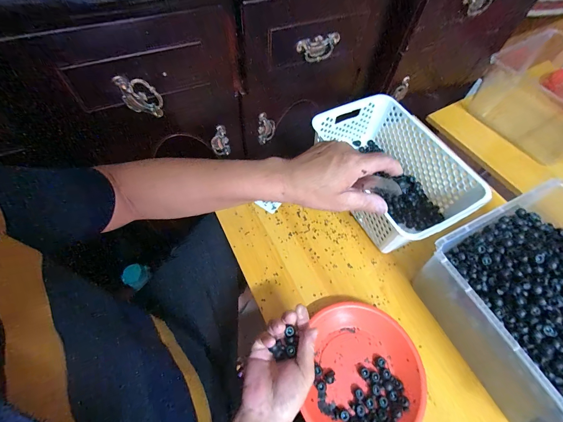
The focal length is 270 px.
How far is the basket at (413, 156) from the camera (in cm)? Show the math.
Endpoints: (366, 97), (438, 232)
True span ≈ 31.7 cm
Apparent span = √((438 - 366)² + (232 - 97)²) = 153 px
Distance = focal length · true span / apparent span = 270 · 31.7 / 153 = 55.9 cm
